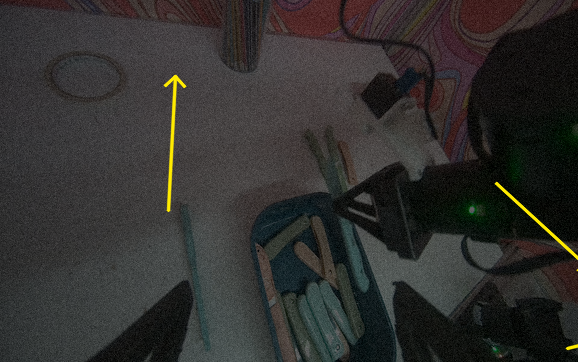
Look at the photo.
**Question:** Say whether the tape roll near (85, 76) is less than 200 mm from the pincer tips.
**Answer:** no

